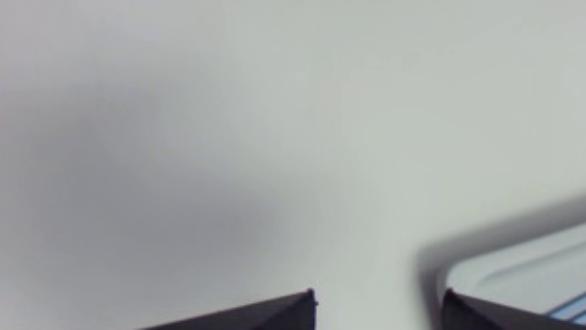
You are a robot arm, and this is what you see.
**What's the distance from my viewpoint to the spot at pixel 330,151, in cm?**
Approximately 25.0 centimetres.

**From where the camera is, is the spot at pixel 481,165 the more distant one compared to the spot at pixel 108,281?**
Yes.

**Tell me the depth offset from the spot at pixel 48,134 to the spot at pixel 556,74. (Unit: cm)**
Approximately 5.4 centimetres.

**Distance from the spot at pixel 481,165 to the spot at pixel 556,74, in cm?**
Approximately 12.2 centimetres.

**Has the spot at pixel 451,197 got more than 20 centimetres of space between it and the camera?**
Yes.

